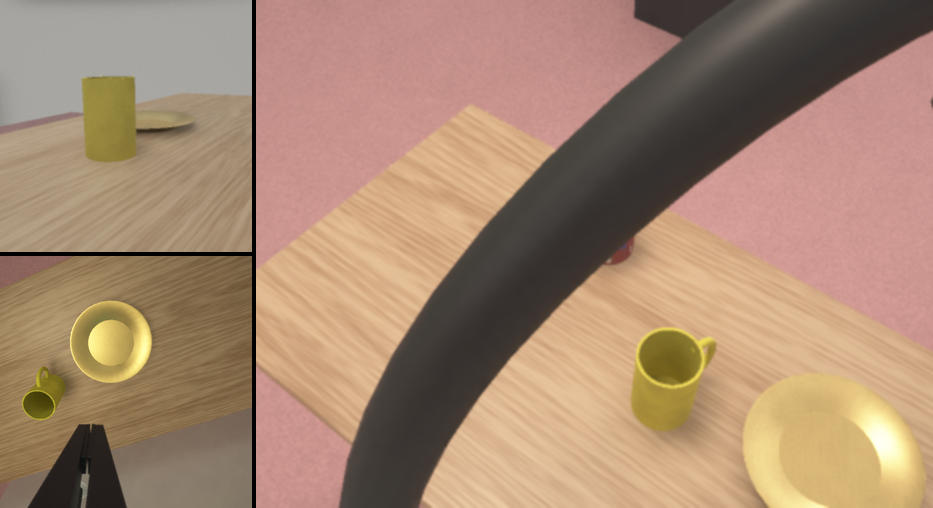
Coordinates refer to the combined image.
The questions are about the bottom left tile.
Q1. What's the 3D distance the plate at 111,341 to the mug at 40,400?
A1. Roughly 0.245 meters in a straight line.

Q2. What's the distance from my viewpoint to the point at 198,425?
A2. I'd say 0.966 meters.

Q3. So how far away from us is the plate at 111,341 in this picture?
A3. Estimated at 0.502 meters.

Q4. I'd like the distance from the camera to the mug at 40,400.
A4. 0.507 meters from the camera.

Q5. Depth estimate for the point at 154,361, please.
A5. Roughly 0.535 meters.

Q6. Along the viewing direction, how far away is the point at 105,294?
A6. About 0.465 meters from the camera.

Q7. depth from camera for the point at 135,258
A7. Around 0.445 meters.

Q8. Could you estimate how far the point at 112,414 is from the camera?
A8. About 0.580 meters from the camera.

